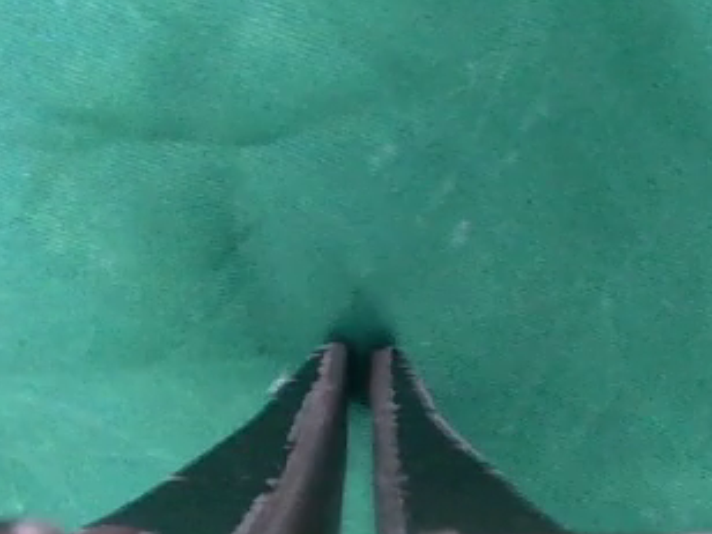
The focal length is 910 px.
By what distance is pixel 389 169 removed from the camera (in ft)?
0.434

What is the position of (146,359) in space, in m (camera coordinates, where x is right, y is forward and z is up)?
(-0.034, 0.151, -0.015)

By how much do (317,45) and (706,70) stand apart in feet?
0.174

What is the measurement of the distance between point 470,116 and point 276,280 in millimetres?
40

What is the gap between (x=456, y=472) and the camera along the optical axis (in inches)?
3.58

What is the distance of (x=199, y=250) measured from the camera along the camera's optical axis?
0.141m

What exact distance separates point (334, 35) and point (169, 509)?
0.228 feet

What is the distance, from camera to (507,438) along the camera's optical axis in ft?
0.494

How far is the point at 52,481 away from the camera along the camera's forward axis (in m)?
0.165

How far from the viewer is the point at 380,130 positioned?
13.0 cm

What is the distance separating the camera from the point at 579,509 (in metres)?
0.155

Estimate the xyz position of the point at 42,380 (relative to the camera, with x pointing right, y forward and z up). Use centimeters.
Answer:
(-5.3, 15.6, -1.9)

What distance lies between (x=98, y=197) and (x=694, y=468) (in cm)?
10.6

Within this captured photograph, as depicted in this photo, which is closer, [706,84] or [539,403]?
[706,84]

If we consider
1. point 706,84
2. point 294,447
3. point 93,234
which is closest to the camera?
point 294,447

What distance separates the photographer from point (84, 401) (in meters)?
0.157

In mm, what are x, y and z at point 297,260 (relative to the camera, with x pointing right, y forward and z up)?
(-9, 140, 1)

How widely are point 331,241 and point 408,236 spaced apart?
0.012 m

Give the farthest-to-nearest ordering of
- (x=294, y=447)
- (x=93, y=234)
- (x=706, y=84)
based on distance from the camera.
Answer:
(x=93, y=234) → (x=706, y=84) → (x=294, y=447)

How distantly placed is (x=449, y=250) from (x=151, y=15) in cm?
5.4

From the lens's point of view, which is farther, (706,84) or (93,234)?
(93,234)

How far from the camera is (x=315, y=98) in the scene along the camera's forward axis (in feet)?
0.421
